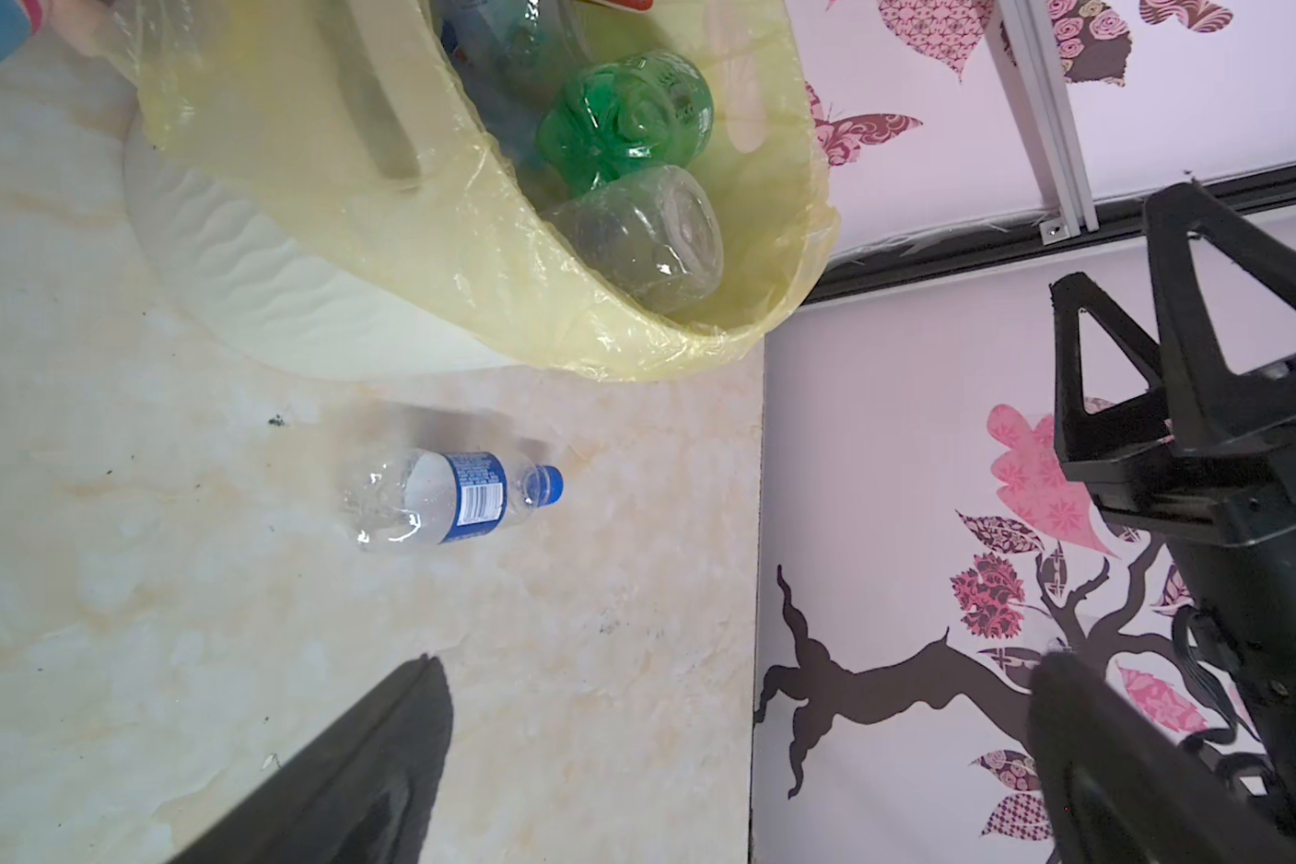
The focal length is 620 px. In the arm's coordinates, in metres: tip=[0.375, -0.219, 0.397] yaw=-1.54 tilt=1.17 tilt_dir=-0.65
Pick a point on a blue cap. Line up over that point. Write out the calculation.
Blue cap: at (542, 489)
Where the gripper would land: (55, 614)
Gap right in the picture: about 0.249 m
Gap up in the picture: about 0.074 m
Picture right, in the arm's axes = (cos(yaw), sin(yaw)) = (cos(-1.54), sin(-1.54)) = (0.031, -1.000)
Picture up, in the arm's axes = (-sin(yaw), cos(yaw)) = (1.000, 0.031)
Move = gap right * picture right + gap up * picture up = 0.249 * (0.031, -1.000) + 0.074 * (1.000, 0.031) = (0.082, -0.247) m
Goal = tip + move = (0.375, -0.219) + (0.082, -0.247) = (0.457, -0.466) m
Distance to move = sqrt(0.082^2 + (-0.247)^2) = 0.260 m
Lined up before moving (within 0.02 m)? 0.260 >= 0.02, so no
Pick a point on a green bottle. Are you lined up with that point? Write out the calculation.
Green bottle: at (628, 117)
Where the gripper would land: (55, 614)
Gap right in the picture: about 0.074 m
Gap up in the picture: about 0.190 m
Picture right, in the arm's axes = (cos(yaw), sin(yaw)) = (cos(-1.54), sin(-1.54)) = (0.031, -1.000)
Picture up, in the arm's axes = (-sin(yaw), cos(yaw)) = (1.000, 0.031)
Move = gap right * picture right + gap up * picture up = 0.074 * (0.031, -1.000) + 0.190 * (1.000, 0.031) = (0.192, -0.068) m
Goal = tip + move = (0.375, -0.219) + (0.192, -0.068) = (0.567, -0.287) m
Distance to move = sqrt(0.192^2 + (-0.068)^2) = 0.204 m
Lined up (within 0.02 m)? 0.204 >= 0.02, so no
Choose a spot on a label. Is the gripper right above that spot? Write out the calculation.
Label: at (481, 485)
Where the gripper would land: (55, 614)
Gap right in the picture: about 0.178 m
Gap up in the picture: about 0.069 m
Picture right, in the arm's axes = (cos(yaw), sin(yaw)) = (cos(-1.54), sin(-1.54)) = (0.031, -1.000)
Picture up, in the arm's axes = (-sin(yaw), cos(yaw)) = (1.000, 0.031)
Move = gap right * picture right + gap up * picture up = 0.178 * (0.031, -1.000) + 0.069 * (1.000, 0.031) = (0.075, -0.176) m
Goal = tip + move = (0.375, -0.219) + (0.075, -0.176) = (0.450, -0.395) m
Distance to move = sqrt(0.075^2 + (-0.176)^2) = 0.191 m
Lined up (within 0.02 m)? 0.191 >= 0.02, so no
